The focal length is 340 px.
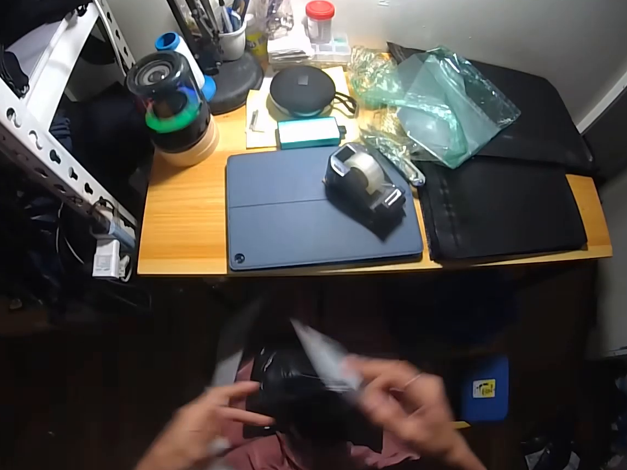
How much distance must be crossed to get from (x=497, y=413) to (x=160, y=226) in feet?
2.313

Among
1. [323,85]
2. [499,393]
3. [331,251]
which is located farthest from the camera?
[499,393]

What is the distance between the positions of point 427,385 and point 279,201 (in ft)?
0.900

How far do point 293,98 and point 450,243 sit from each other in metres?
0.289

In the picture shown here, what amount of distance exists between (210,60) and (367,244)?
0.347 m

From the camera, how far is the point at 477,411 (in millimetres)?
576

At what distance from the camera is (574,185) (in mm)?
459

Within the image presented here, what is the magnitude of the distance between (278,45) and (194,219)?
0.959ft

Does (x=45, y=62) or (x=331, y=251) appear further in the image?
(x=331, y=251)

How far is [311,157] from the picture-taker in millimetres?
444

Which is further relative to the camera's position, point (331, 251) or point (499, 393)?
point (499, 393)

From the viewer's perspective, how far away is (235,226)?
40.6 centimetres

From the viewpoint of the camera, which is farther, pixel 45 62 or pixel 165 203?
pixel 165 203

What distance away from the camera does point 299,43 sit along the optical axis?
465 mm

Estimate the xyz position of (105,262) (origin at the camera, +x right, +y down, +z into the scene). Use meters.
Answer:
(-0.270, 0.035, 0.379)

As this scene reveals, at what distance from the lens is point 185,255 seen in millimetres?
398

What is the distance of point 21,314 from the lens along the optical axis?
0.683m

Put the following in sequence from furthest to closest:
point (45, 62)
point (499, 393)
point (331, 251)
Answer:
point (499, 393), point (331, 251), point (45, 62)

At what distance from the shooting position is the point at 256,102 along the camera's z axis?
18.85 inches

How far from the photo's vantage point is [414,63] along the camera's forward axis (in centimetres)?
49.5

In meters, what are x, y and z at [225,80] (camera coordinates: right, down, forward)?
(-0.128, -0.238, 0.462)

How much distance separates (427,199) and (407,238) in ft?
0.219

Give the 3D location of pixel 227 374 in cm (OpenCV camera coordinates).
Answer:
(-12.6, 21.1, 46.4)
